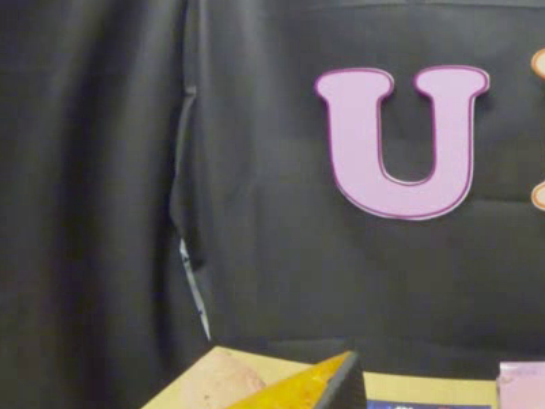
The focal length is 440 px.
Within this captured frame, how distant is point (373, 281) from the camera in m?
0.828

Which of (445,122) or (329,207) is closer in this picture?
(445,122)

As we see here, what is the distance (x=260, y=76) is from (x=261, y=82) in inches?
0.52

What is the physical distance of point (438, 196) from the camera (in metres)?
0.741

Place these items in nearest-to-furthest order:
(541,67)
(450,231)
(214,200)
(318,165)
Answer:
1. (541,67)
2. (450,231)
3. (318,165)
4. (214,200)

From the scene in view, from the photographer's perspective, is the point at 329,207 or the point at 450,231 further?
the point at 329,207

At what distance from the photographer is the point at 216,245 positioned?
957 millimetres

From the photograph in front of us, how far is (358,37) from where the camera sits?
2.491 ft

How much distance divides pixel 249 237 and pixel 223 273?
0.385ft

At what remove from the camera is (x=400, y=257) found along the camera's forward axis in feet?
2.605

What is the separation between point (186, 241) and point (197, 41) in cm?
47.9

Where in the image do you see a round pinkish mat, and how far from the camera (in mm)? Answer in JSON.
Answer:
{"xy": [219, 383], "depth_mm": 611}

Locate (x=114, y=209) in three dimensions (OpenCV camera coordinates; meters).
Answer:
(-0.341, 0.015, 0.899)

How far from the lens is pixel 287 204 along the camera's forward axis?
0.880 metres

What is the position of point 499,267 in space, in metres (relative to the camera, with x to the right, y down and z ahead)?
(0.394, 0.133, 0.709)

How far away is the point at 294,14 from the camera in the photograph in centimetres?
81.2

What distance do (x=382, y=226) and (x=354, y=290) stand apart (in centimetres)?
16.1

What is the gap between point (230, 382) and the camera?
61.5 centimetres
